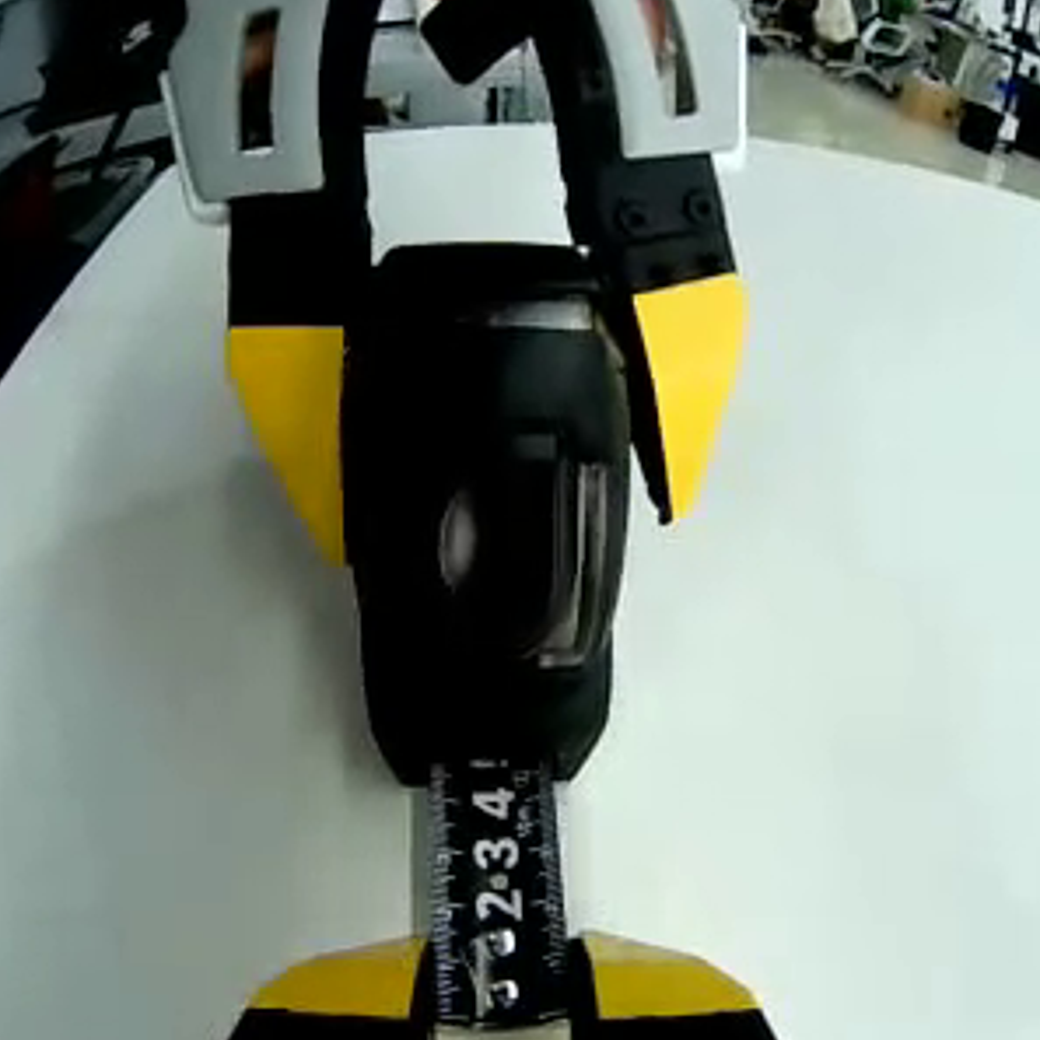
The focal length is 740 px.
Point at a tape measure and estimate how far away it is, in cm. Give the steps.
Location: (498, 863)
Opposite edges: (430, 896), (560, 892)
Apparent span = sqrt((560 - 430)^2 + (896 - 892)^2) = 130 px
True span ≈ 2.2 cm
Depth = focal length * true span / apparent span = 740 * 2.2 / 130 = 12.5 cm
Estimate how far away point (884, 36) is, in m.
3.068
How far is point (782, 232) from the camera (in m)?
0.311
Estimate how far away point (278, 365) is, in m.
0.118
